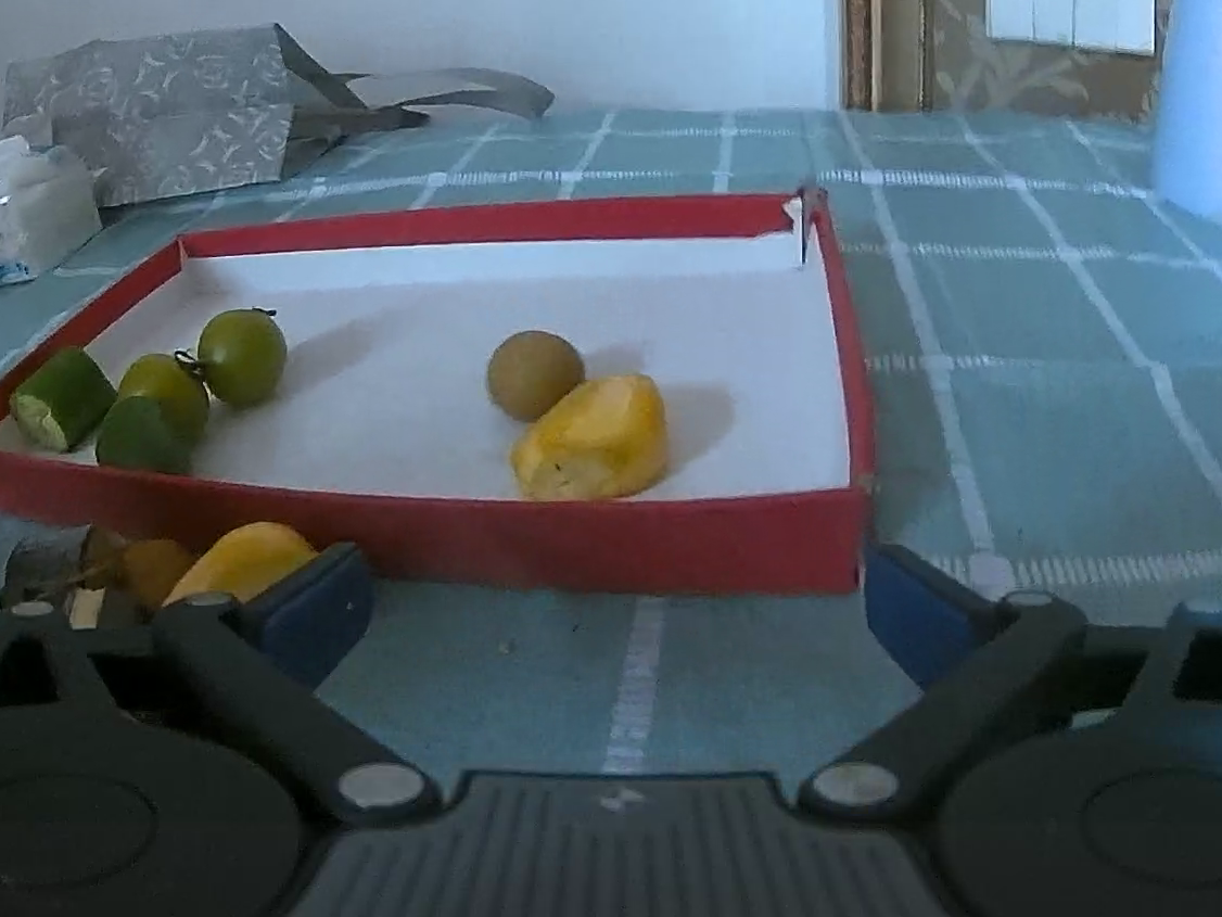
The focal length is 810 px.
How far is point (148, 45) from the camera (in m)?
0.511
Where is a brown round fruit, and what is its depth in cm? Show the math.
Location: (534, 373)
Edge pixels: (494, 403), (567, 341)
Apparent size = sqrt((567 - 494)**2 + (403 - 341)**2) = 96 px
True size ~ 3.2 cm
Distance from the camera = focal length * true size / apparent size = 810 * 3.2 / 96 = 27.0 cm
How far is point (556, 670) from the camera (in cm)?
18.3
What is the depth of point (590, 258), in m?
0.358
